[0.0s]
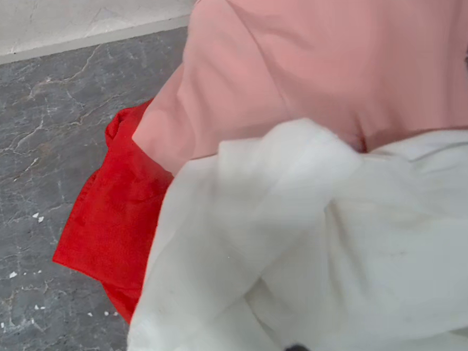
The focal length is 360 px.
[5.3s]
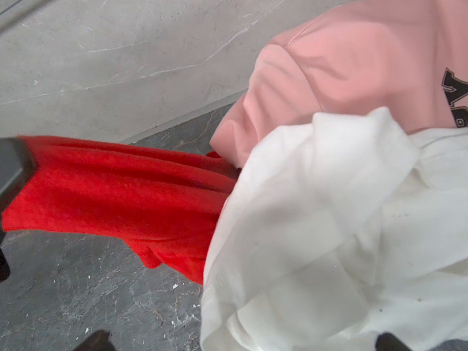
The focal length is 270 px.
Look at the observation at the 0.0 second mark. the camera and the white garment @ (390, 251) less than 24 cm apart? Yes
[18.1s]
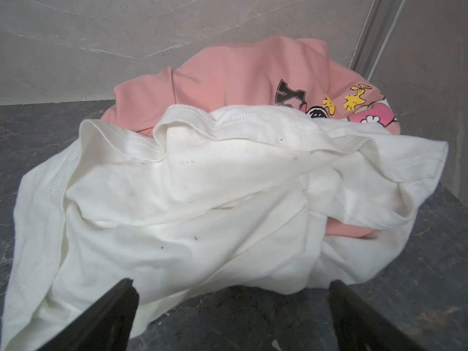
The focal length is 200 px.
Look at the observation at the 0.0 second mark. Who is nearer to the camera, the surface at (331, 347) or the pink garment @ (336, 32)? The surface at (331, 347)
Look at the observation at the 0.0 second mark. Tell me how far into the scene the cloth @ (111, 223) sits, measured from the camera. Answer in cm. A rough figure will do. 26 cm
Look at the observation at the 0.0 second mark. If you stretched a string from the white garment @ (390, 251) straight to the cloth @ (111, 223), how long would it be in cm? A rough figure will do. 17 cm
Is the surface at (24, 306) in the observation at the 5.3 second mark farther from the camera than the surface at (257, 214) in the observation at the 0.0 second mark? Yes
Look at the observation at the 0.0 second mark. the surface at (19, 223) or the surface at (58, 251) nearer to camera The surface at (58, 251)
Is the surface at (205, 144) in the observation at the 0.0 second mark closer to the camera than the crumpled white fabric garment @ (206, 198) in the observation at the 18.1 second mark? No
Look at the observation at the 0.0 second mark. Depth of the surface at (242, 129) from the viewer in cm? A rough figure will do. 22 cm
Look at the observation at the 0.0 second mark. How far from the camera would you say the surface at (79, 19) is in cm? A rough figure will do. 40 cm
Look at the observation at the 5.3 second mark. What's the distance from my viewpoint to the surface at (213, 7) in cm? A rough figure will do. 37 cm
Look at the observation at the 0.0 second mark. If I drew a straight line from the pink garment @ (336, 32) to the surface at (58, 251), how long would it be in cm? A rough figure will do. 23 cm
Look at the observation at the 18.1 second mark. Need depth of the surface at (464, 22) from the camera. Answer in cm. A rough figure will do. 26 cm
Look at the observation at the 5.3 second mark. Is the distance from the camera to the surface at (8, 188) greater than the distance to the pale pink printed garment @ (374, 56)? No
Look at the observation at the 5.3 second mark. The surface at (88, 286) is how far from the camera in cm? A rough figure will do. 39 cm
